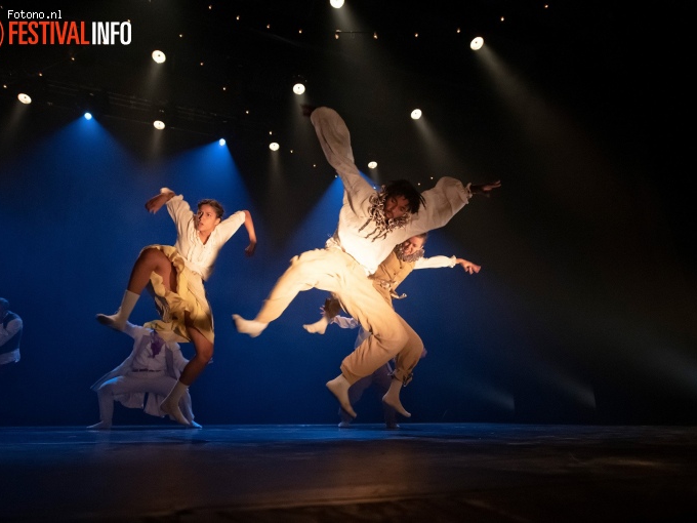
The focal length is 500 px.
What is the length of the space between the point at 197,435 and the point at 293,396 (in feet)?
15.1

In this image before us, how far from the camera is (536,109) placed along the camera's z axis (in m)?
6.62

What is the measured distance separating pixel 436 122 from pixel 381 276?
3.65 m

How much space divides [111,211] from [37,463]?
20.9 feet

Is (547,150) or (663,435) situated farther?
(547,150)

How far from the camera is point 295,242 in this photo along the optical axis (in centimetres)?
787

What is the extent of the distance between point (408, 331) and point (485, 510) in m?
3.57

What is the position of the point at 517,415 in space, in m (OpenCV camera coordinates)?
(2.37, 2.17, 7.03)

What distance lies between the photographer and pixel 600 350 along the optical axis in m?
5.91

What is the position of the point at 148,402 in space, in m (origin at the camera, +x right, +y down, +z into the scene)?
(-2.21, 1.55, 5.41)

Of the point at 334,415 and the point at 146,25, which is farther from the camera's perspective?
the point at 334,415

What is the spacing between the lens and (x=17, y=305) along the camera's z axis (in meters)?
6.38

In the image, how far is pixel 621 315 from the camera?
569 cm

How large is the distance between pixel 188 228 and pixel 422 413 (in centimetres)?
530

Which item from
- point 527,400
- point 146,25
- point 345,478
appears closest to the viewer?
point 345,478

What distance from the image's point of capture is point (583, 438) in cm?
257

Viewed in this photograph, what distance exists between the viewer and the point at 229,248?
741 cm

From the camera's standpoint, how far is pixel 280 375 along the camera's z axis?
24.0ft

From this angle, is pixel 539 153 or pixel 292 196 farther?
pixel 292 196

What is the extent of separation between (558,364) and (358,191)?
14.3ft

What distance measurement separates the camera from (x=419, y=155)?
784 centimetres

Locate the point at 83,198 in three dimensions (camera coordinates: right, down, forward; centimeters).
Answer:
(-372, -89, 688)

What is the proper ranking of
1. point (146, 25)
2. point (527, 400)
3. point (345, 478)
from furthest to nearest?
1. point (527, 400)
2. point (146, 25)
3. point (345, 478)
